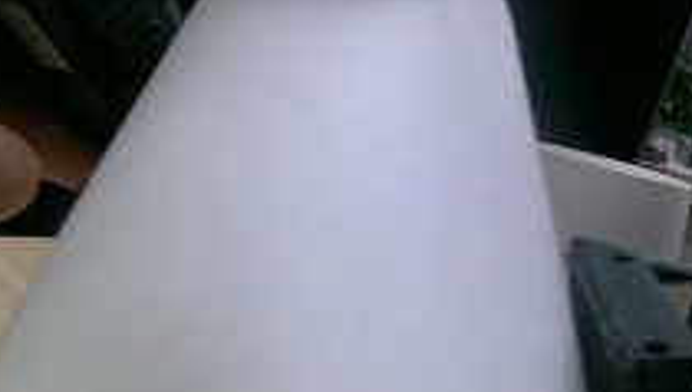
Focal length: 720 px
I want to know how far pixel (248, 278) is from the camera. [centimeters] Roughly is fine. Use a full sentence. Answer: From the viewpoint of this photo, pixel (248, 278) is 7 centimetres away.
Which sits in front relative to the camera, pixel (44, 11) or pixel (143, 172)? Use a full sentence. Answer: Looking at pixel (44, 11) and pixel (143, 172), what sits nearer the lens is pixel (143, 172).
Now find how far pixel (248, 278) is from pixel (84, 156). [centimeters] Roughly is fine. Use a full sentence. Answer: From pixel (84, 156) to pixel (248, 278) it is 13 centimetres.
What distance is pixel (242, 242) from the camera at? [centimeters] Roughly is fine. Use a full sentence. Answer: From where the picture was taken, pixel (242, 242) is about 7 centimetres away.
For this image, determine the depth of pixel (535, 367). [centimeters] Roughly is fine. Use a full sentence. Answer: Pixel (535, 367) appears at a camera distance of 7 centimetres.
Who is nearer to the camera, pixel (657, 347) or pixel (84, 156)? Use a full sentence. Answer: For pixel (657, 347) versus pixel (84, 156), closer to the camera is pixel (657, 347).
